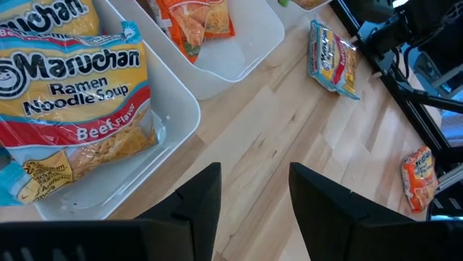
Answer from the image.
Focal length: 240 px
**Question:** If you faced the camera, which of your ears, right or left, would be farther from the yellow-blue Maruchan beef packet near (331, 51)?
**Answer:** Right.

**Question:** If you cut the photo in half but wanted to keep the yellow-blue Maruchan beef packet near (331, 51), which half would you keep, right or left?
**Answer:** Right.

